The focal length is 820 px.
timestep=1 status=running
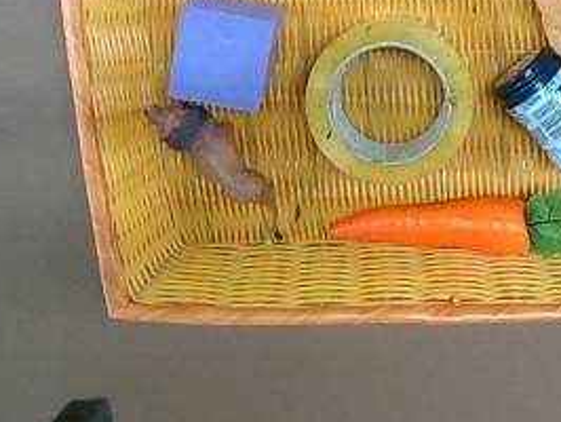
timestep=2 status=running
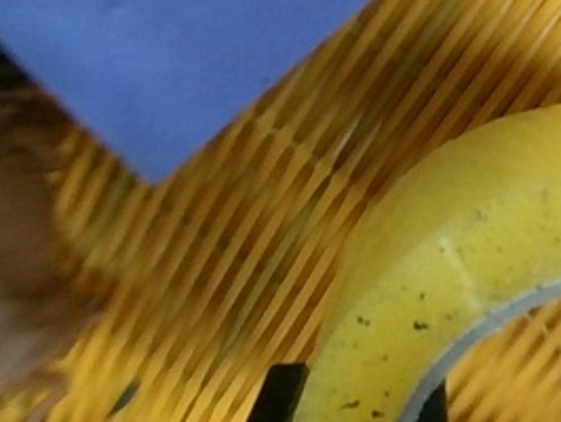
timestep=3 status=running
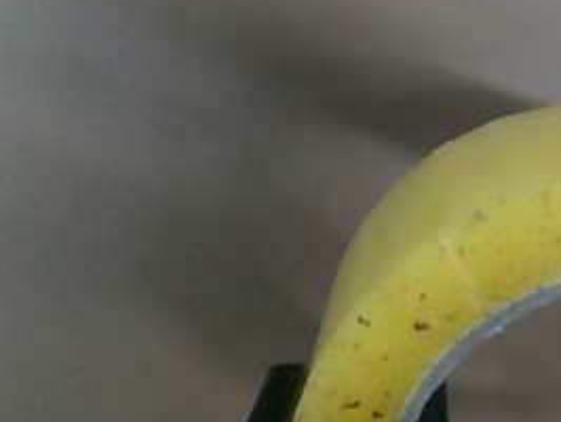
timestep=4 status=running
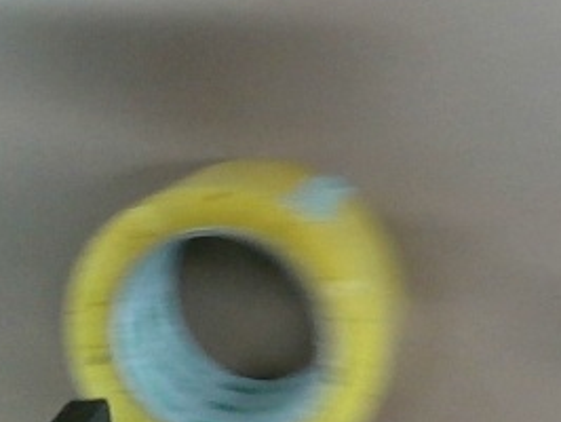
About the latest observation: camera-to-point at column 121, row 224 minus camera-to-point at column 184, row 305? -5.6 centimetres
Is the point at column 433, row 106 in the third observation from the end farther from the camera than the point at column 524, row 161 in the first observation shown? No
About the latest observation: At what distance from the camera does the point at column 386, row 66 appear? 30.1 centimetres
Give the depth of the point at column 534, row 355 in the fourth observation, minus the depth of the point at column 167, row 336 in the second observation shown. 9.2 centimetres
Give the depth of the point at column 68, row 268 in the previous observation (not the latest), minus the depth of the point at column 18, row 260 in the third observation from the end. 12.8 centimetres
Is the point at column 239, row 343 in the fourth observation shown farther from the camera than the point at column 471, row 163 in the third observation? Yes
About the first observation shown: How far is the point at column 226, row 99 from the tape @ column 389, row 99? 12.0 centimetres
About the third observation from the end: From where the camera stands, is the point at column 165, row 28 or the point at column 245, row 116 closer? The point at column 165, row 28
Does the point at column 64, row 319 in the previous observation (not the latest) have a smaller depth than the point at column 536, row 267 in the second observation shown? No
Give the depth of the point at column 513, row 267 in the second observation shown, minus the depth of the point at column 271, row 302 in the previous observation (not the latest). -16.0 centimetres
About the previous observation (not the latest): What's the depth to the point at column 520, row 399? 24.9 centimetres
